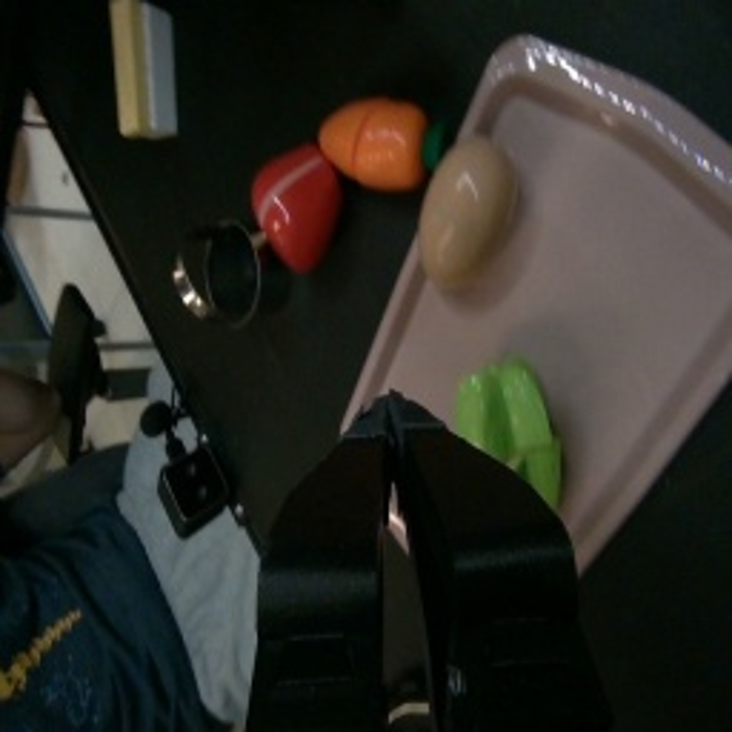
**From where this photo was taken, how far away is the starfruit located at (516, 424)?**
Close to 220 mm.

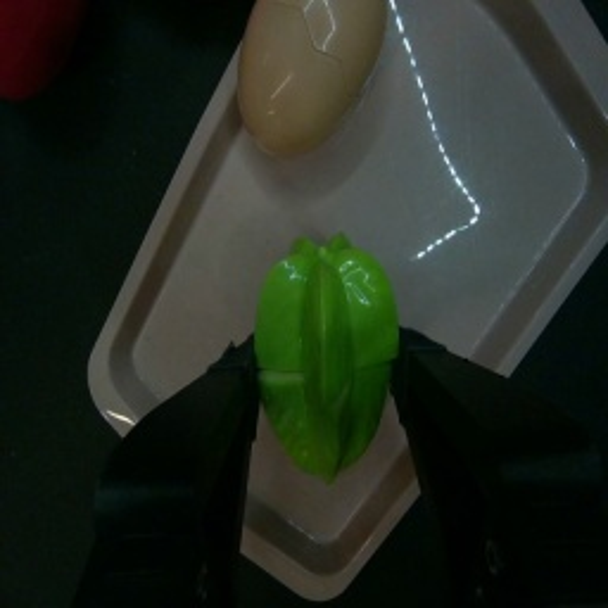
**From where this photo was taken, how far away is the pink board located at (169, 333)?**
Close to 181 mm.

